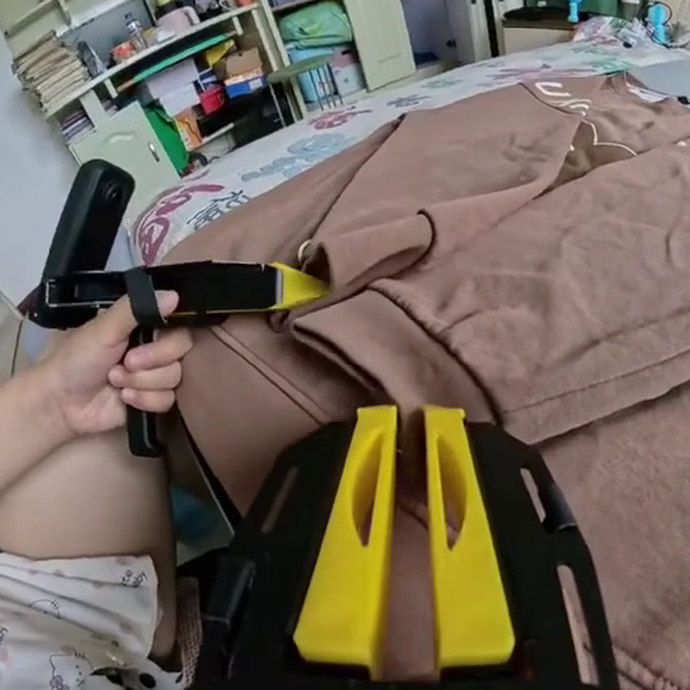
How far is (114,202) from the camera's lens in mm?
267

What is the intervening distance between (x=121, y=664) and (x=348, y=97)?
10.398ft

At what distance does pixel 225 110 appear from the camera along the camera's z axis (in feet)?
8.532

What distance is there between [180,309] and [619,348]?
10.61 inches

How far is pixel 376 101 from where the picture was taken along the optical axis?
31.29 inches

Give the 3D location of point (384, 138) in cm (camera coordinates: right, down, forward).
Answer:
(4.7, -28.5, 51.8)

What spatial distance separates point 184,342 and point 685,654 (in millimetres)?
347

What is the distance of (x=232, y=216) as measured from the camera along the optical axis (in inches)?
17.94

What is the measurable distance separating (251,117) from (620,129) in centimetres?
262.5

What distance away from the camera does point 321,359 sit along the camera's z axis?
244 mm

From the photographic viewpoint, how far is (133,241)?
646 millimetres

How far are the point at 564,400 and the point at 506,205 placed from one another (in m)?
0.187

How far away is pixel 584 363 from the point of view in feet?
0.598

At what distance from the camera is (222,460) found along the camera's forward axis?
0.227m

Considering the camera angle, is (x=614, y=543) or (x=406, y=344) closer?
(x=614, y=543)

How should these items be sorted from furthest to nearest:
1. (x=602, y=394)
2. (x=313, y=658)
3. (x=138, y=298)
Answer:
1. (x=138, y=298)
2. (x=602, y=394)
3. (x=313, y=658)

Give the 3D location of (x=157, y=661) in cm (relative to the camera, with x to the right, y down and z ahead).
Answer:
(-19.5, 28.7, 28.3)

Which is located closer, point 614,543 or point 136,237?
point 614,543

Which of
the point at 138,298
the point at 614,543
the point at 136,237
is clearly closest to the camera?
the point at 614,543

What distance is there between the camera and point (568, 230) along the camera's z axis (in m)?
0.268

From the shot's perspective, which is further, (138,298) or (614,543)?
(138,298)

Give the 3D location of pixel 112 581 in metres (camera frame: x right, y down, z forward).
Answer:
(-0.223, 0.202, 0.293)

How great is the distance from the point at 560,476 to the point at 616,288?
138 millimetres
